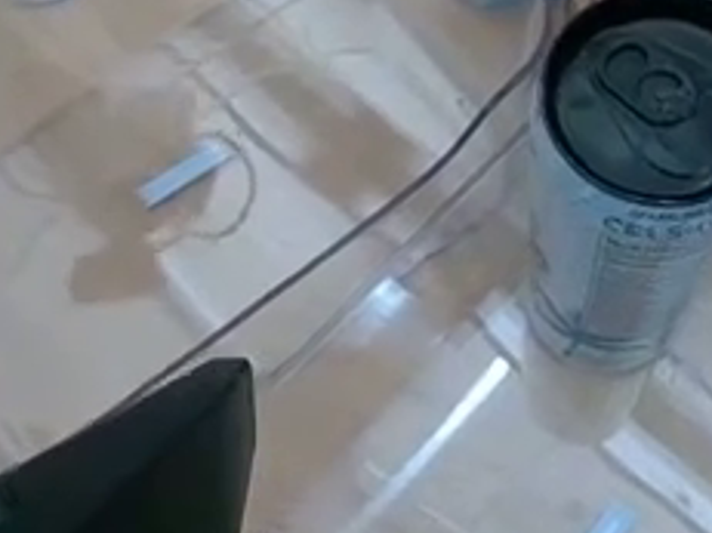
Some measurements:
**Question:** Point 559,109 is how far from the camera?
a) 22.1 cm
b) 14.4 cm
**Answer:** a

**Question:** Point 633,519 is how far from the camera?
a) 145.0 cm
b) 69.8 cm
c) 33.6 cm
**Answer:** c

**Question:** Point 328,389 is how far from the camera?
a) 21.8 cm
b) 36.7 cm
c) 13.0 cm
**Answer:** b

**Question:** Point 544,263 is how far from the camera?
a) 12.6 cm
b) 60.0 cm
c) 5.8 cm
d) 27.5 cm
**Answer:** d

